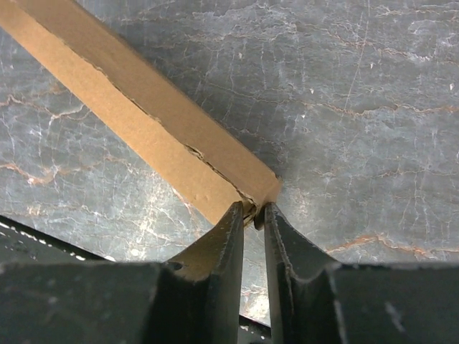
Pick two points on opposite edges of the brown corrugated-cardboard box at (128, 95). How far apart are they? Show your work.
Physical size ≈ 3.8 cm
Endpoints: (104, 122), (153, 69)
Size in the image = sqrt((153 - 104)^2 + (122 - 69)^2) = 72 px
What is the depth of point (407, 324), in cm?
3.0
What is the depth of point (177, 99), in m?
0.159
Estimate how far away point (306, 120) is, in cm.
28.1
